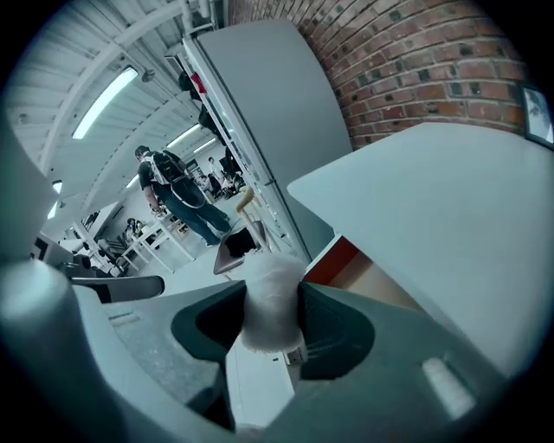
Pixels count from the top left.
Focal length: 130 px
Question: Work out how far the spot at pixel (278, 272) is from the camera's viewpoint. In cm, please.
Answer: 8.5

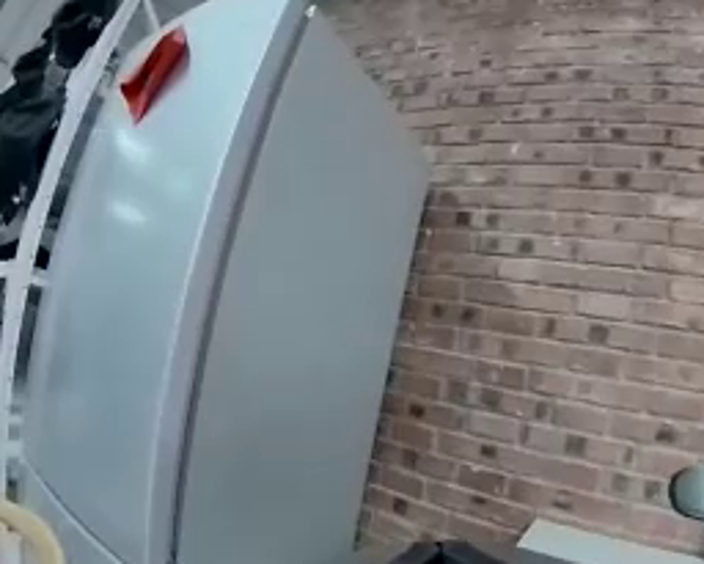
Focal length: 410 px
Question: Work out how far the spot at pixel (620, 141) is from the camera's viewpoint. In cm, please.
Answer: 81.7

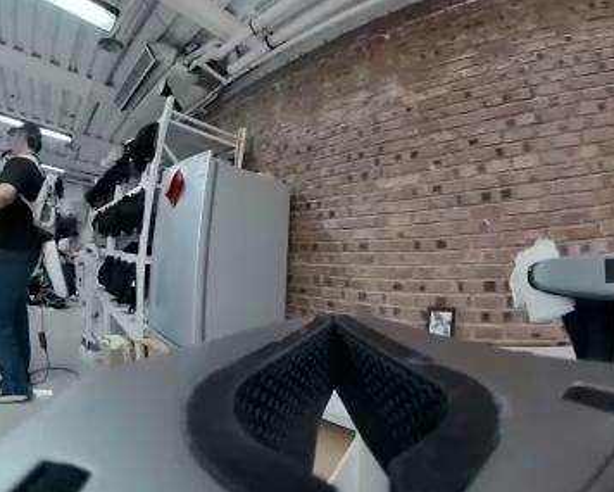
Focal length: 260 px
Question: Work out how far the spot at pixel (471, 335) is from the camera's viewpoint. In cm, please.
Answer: 91.9

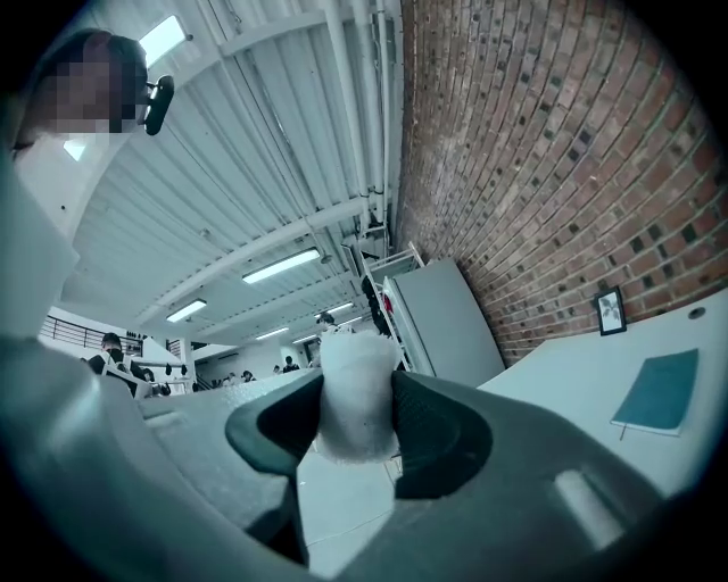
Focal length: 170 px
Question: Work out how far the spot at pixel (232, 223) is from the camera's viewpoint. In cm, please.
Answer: 179.4

